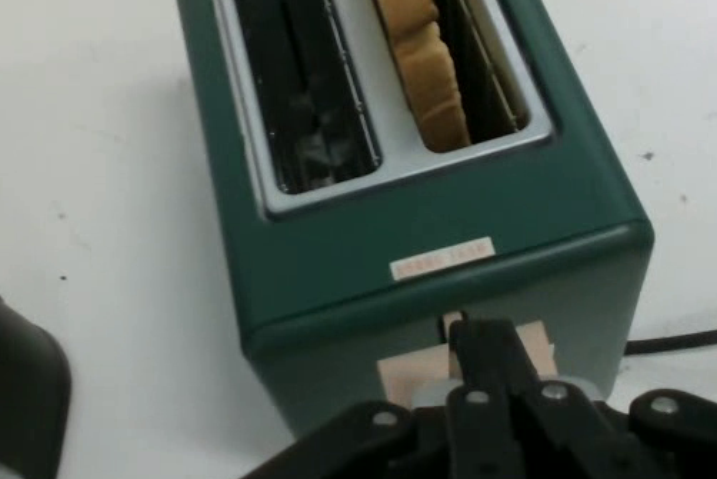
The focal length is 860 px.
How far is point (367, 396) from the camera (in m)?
0.296
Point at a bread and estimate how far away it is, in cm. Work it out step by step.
Position in the image: (404, 0)
Edge pixels: (390, 42), (438, 27)
Size in pixels = sqrt((438 - 390)**2 + (42 - 27)**2) = 50 px
Real size ~ 1.5 cm
Depth = focal length * real size / size in pixels = 860 * 1.5 / 50 = 25.8 cm
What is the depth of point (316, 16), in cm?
38.2
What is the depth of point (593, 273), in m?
0.261
